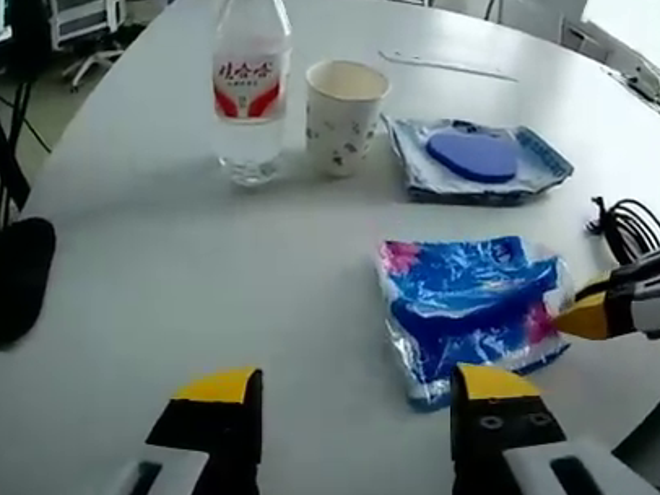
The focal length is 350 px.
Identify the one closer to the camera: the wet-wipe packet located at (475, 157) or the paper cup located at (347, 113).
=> The paper cup.
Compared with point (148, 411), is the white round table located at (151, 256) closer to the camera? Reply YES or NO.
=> NO.
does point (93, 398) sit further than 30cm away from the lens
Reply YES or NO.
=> NO.
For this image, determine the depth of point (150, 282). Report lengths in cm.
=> 20.3cm.
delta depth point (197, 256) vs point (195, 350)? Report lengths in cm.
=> 4.0cm.
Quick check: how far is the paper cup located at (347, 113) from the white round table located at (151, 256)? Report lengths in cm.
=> 16.9cm.
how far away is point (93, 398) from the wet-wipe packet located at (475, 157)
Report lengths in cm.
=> 37.4cm.
